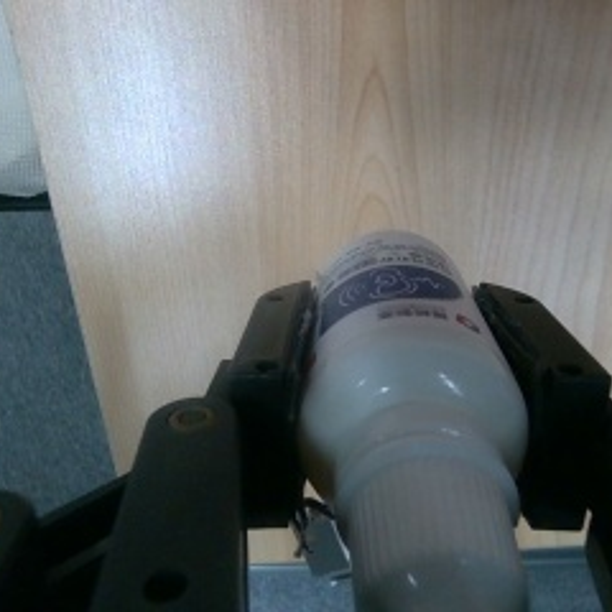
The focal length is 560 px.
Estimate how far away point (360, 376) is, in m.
0.073
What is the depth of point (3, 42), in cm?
21.9
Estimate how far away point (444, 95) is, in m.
0.206
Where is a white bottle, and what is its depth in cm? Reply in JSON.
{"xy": [411, 427], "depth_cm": 6.6}
